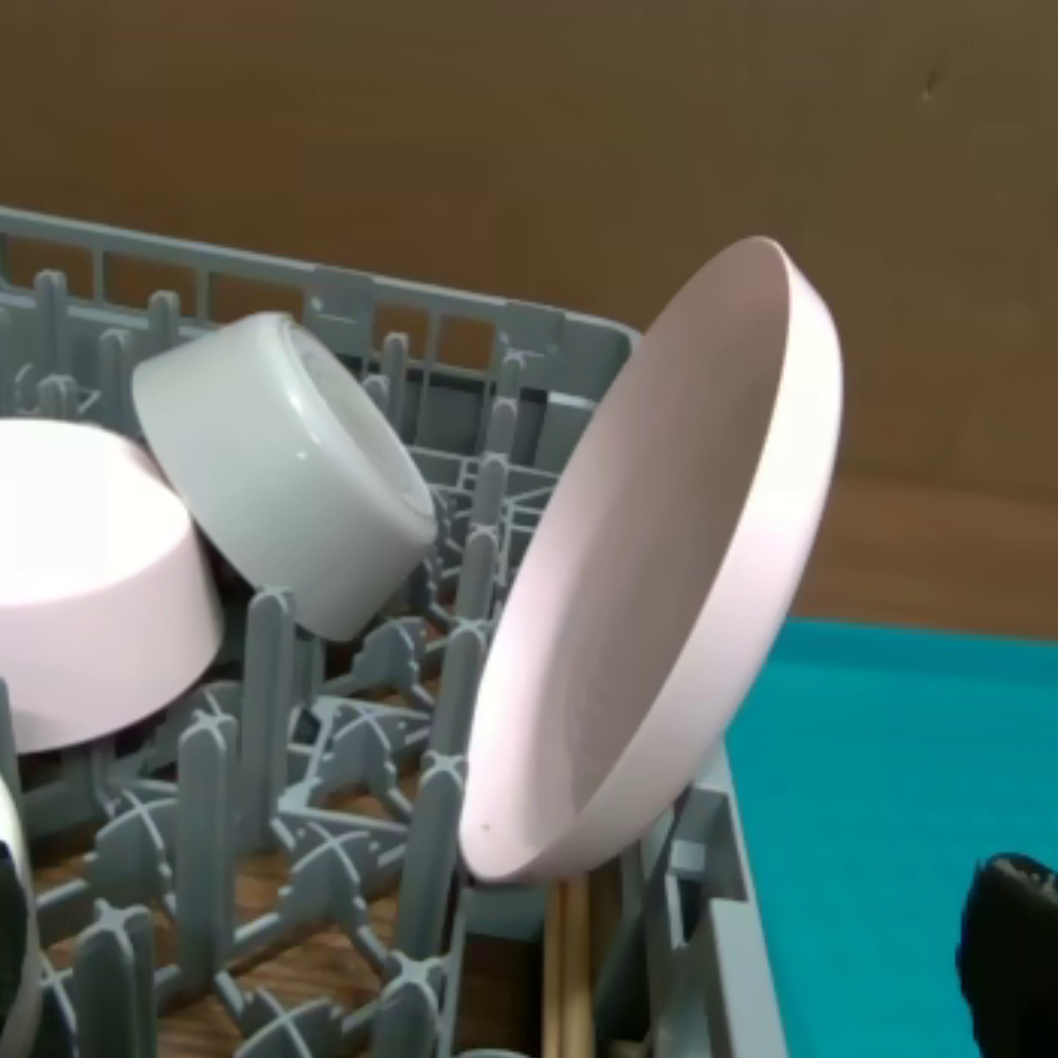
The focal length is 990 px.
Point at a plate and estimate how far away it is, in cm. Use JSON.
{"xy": [663, 575], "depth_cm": 28.0}
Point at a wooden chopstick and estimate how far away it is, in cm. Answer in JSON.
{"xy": [566, 983], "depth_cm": 24.8}
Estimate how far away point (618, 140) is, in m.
0.53
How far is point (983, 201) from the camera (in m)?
0.55
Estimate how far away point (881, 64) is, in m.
0.51
